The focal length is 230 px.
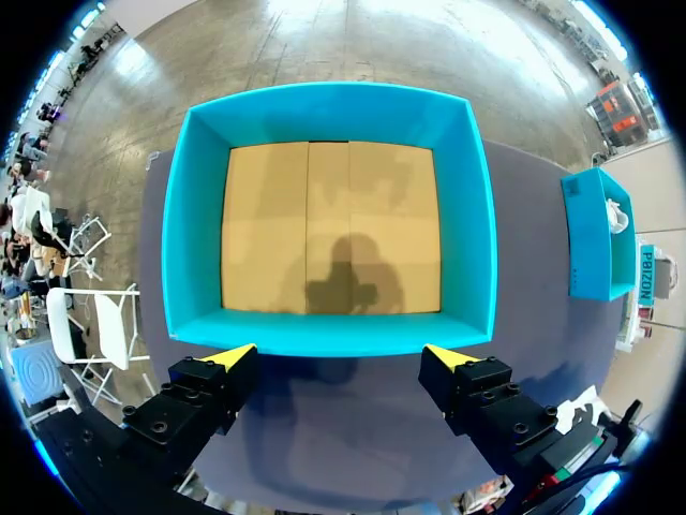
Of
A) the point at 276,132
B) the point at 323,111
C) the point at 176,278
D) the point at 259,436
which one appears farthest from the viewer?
the point at 259,436

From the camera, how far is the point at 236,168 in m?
0.337

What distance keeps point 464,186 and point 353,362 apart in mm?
309

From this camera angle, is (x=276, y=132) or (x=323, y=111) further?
(x=276, y=132)

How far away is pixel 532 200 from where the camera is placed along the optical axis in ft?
1.134

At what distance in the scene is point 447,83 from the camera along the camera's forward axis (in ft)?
3.377

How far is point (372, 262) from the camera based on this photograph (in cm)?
33.9

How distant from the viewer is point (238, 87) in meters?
1.014

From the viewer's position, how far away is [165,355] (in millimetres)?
340

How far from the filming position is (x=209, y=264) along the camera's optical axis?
304 millimetres

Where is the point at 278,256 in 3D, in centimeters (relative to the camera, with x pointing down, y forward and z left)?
(-0.9, 33.8, 9.7)

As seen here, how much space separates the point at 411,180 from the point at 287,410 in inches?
17.84

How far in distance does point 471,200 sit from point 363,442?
1.505 feet

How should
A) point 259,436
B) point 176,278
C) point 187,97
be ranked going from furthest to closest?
point 187,97
point 259,436
point 176,278

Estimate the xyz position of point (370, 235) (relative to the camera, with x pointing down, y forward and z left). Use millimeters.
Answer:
(-41, 339, -44)

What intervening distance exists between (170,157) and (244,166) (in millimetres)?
206

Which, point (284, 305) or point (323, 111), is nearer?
point (323, 111)

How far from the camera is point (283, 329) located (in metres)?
0.258

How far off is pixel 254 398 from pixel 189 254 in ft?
0.915

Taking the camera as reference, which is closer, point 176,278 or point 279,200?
point 176,278

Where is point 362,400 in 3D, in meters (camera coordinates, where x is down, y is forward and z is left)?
(0.240, 0.343, -0.038)

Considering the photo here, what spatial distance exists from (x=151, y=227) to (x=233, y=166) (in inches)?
8.74

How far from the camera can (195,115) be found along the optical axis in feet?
0.714
